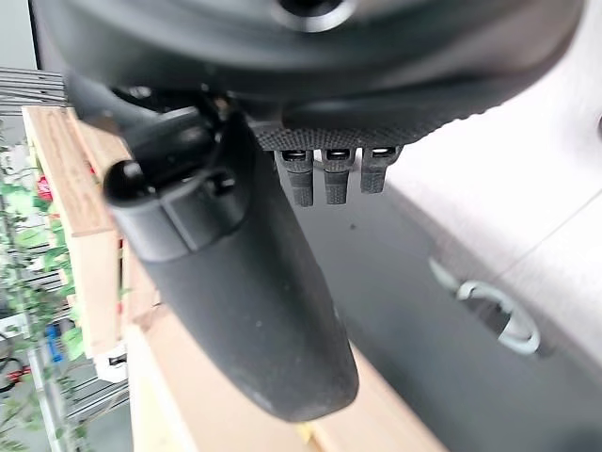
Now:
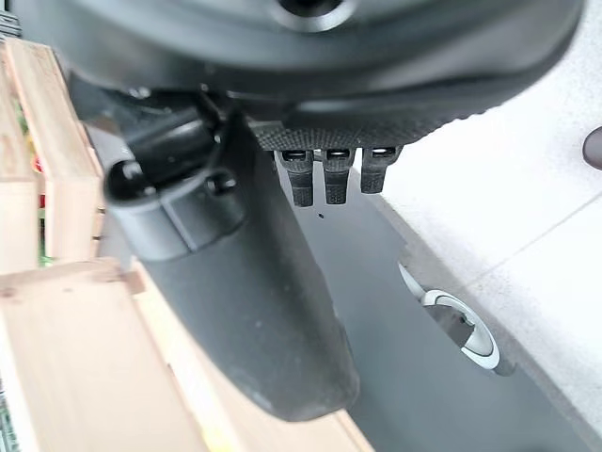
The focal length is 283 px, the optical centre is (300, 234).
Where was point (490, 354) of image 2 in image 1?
[530, 338]
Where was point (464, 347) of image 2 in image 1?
[501, 335]
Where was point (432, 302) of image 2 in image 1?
[466, 296]
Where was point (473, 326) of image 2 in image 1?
[510, 313]
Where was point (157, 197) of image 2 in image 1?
on the gripper
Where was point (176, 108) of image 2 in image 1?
on the gripper
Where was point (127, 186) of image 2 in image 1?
on the gripper
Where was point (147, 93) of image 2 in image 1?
on the gripper
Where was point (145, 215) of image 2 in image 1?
on the gripper
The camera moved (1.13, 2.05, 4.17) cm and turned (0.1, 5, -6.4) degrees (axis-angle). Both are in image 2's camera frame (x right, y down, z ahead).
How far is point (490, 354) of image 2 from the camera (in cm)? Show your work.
Same point in image 1: (530, 338)
Lens distortion: small
Without the rotation = (530, 338) rotated by (-0.1, -5, 6.4) degrees = (480, 354)
Shift in x = 480 - 490 = -10 px
Pixels from centre = 480 - 300 = 180 px
Depth = (focal length × move right - pixels from centre × move ahead) / shift = (283 × 1.13 - 180 × 4.17) / (-10) = (319.79 - 750.6) / (-10) = -430.81 / (-10) = 43.1 cm
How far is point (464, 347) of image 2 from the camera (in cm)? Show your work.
Same point in image 1: (501, 335)
Lens distortion: small
Without the rotation = (501, 335) rotated by (-0.1, -5, 6.4) degrees = (455, 349)
Shift in x = 455 - 464 = -9 px, too small to triangulate
Estimated depth ≈ 40.3 cm
